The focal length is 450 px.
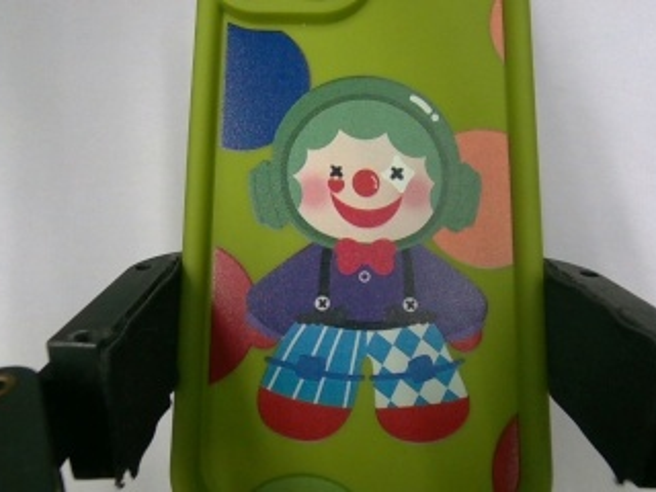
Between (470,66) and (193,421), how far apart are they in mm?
87

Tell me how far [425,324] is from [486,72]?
0.05 meters

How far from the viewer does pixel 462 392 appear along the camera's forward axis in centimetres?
8.1

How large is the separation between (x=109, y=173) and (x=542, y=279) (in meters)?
0.16

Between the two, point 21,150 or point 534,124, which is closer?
point 534,124

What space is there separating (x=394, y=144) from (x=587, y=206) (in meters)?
0.12

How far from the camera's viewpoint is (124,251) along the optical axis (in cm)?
16.7

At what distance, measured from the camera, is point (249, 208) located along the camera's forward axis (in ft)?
0.28

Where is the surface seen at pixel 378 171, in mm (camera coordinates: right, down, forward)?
(10, -14, 87)

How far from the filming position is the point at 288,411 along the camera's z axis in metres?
0.08

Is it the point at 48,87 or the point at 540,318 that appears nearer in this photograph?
the point at 540,318

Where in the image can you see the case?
[365, 206]

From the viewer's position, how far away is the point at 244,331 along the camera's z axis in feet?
0.27

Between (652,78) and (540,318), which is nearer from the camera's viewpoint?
(540,318)

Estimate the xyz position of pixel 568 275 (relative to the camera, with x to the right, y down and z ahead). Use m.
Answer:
(0.042, 0.005, 0.079)

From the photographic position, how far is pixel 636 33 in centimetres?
19.5

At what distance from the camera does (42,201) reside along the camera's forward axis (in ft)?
0.56

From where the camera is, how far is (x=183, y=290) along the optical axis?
0.08 meters
